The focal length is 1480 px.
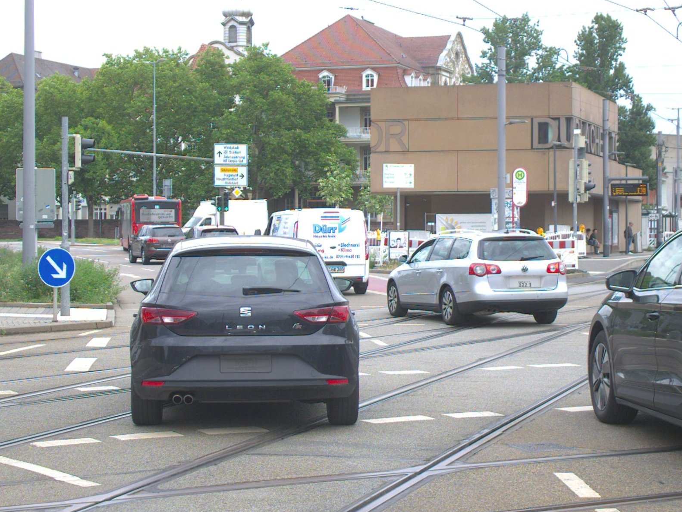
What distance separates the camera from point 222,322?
10.2 m

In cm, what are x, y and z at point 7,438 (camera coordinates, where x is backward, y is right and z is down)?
(-1062, -241, 131)

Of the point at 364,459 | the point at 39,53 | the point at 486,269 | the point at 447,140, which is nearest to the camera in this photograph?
the point at 364,459

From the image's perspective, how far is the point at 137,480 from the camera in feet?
29.6

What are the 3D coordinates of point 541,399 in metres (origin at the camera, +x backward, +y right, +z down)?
(-13.02, 1.76, 1.26)

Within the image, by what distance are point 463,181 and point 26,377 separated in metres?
51.2

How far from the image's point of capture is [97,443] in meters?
10.3

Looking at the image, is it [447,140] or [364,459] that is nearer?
[364,459]

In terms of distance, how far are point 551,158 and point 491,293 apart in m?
42.6

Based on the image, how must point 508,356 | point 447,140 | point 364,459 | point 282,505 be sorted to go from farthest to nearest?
point 447,140, point 508,356, point 364,459, point 282,505

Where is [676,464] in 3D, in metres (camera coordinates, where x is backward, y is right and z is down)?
(-9.56, 2.16, 1.33)

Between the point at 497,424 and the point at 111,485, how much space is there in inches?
145

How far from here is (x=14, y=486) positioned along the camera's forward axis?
8719mm

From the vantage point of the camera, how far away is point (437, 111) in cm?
6555

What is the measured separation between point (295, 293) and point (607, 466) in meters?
2.46

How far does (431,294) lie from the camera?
2447 cm

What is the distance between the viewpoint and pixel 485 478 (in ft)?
29.5

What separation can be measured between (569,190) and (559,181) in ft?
18.5

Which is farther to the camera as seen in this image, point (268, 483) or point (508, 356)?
point (508, 356)

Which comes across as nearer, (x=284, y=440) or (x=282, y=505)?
(x=282, y=505)

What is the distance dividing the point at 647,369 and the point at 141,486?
384 cm

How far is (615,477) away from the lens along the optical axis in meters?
9.11

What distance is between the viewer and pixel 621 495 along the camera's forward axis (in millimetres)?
8505
